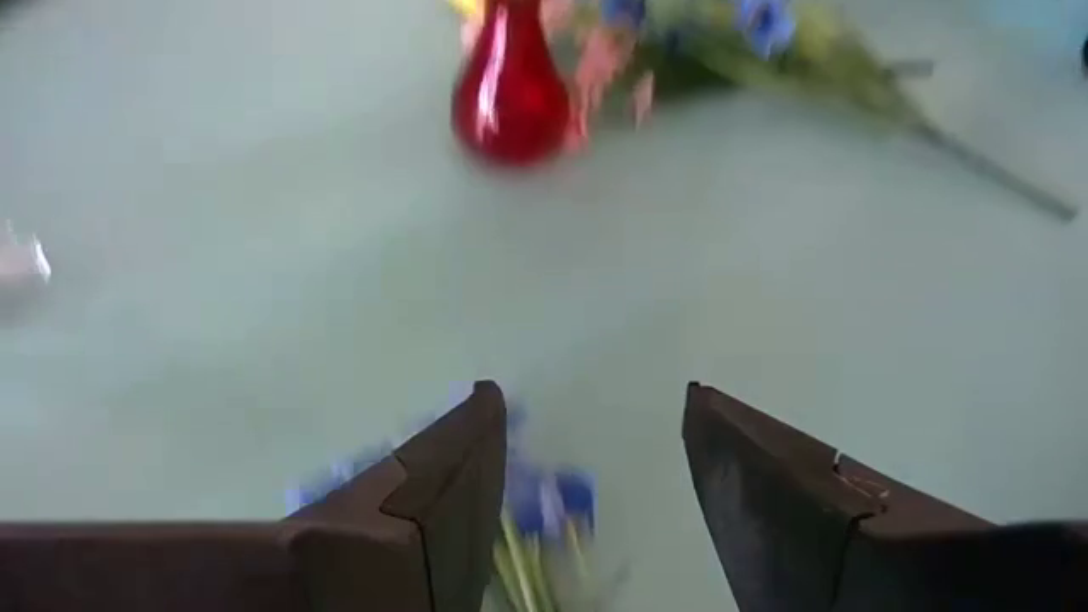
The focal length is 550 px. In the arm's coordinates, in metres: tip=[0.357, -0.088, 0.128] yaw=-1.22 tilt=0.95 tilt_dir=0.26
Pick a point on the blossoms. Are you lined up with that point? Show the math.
Blossoms: at (548, 504)
Going straight down, the gripper lands at: (536, 542)
Error right in the picture ~ 0.005 m
Error up in the picture ~ 0.015 m
Picture right, in the arm's axes = (cos(yaw), sin(yaw)) = (cos(-1.22), sin(-1.22)) = (0.344, -0.939)
Picture up, in the arm's axes = (-sin(yaw), cos(yaw)) = (0.939, 0.344)
Move = error right * picture right + error up * picture up = 0.005 * (0.344, -0.939) + 0.015 * (0.939, 0.344) = (0.016, 0.000) m
Target = tip + move = (0.357, -0.088) + (0.016, 0.000) = (0.373, -0.088) m
Distance to move = sqrt(0.016**2 + 0.000**2) = 0.016 m
Lined up (within 0.02 m)? 0.016 < 0.02, so yes
